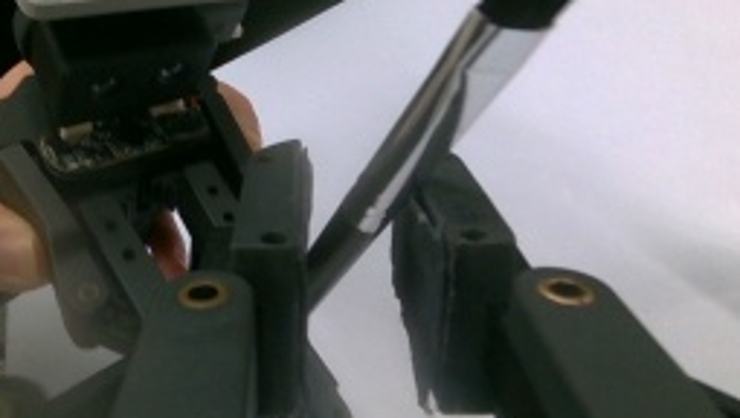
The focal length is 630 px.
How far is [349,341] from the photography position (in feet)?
0.924

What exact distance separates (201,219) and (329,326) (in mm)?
128

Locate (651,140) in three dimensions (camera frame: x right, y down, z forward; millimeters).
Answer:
(131, -33, 312)

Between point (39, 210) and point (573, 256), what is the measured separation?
21.2cm

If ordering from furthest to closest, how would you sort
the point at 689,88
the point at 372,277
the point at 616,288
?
the point at 689,88
the point at 372,277
the point at 616,288

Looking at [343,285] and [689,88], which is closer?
[343,285]

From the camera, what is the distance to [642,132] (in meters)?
0.318

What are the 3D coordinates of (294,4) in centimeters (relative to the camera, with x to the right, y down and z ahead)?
(-12.7, -34.4, 102.9)

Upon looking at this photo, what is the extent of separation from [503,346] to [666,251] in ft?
0.702

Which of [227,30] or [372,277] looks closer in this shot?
[227,30]

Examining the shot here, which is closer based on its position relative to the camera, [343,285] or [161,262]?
[161,262]

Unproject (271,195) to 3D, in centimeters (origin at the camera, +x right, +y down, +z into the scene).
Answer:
(-1.4, -0.2, 8.9)

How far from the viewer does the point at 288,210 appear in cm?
8.5

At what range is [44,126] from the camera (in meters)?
0.163

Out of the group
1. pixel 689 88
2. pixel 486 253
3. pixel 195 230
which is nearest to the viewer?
pixel 486 253

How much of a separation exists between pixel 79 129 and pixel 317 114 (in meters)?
0.258

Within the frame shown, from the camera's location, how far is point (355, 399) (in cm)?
26.1

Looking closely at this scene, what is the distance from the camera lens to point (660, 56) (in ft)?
1.156

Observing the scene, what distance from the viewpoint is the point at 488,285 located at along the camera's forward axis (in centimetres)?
7.9

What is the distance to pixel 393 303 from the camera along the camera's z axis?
0.289 meters

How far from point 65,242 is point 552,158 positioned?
24.2 centimetres

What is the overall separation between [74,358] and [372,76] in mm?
254

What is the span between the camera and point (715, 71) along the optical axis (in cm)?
33.3
